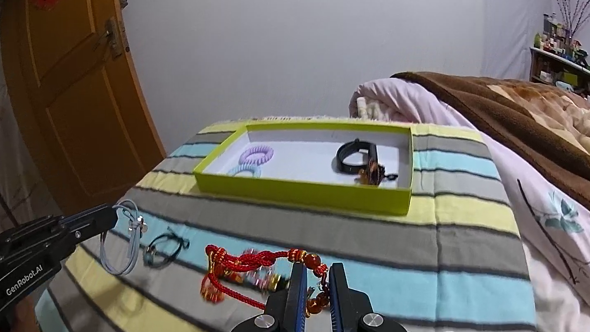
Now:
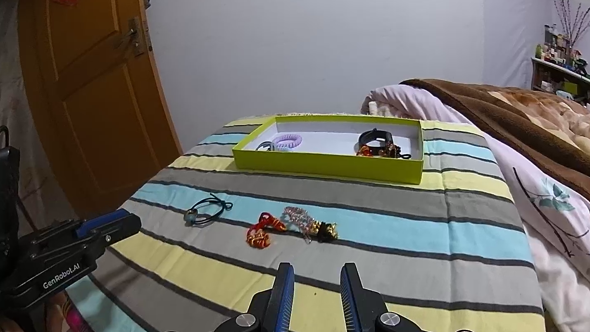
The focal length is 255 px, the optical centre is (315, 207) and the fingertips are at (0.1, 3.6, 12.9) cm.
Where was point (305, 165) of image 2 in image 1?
[272, 191]
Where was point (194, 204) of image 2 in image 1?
[153, 239]
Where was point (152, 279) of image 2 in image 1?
[112, 328]
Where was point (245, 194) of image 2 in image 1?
[204, 228]
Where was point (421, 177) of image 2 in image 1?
[409, 206]
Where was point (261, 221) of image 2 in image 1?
[217, 267]
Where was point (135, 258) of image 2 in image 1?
[98, 300]
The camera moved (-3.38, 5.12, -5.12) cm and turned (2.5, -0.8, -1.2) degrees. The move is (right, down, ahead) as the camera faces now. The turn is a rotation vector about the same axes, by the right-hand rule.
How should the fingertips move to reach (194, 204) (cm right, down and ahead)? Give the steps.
Match in image 1: (153, 239)
Lens distortion: too large to triangulate
Depth ≈ 31.7 cm
Right of the camera ≈ -16.3 cm
Down from the camera ≈ -0.4 cm
From the fingertips = (right, down, depth) - fingertips = (-16.3, -0.4, 31.7) - (0.1, 3.6, 12.9) = (-16.4, -4.0, 18.8) cm
Would closing now pinch that exact spot? no
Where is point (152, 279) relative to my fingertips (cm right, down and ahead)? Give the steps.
Match in image 1: (112, 328)
Lens distortion: too large to triangulate
Depth ≈ 22.8 cm
Right of the camera ≈ -17.8 cm
Down from the camera ≈ 7.9 cm
From the fingertips = (right, down, depth) - fingertips = (-17.8, 7.9, 22.8) - (0.1, 3.6, 12.9) = (-17.9, 4.3, 9.9) cm
Would closing now pinch that exact spot? no
